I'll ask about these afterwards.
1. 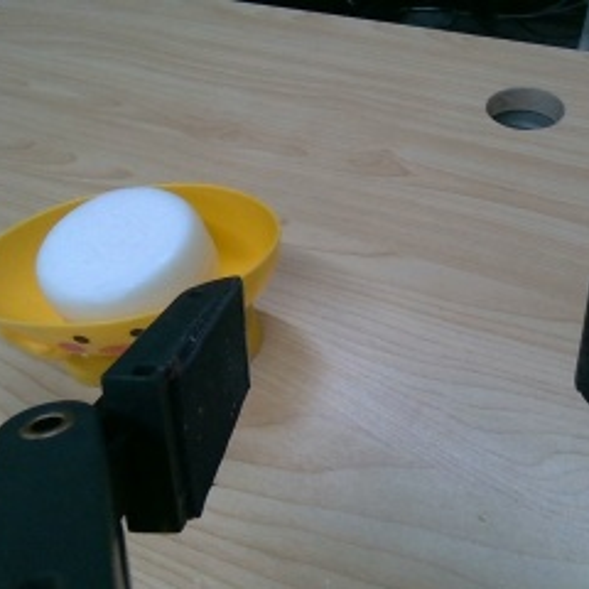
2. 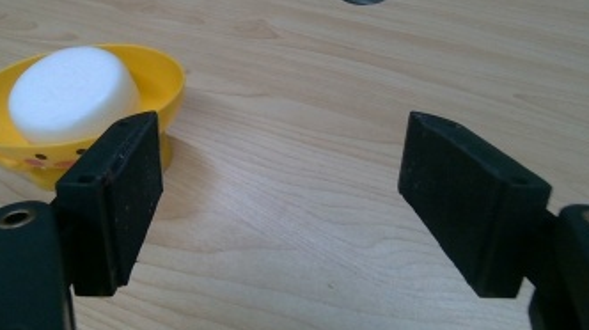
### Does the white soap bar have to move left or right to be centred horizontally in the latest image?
right

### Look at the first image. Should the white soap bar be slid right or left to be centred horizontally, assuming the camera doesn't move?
right

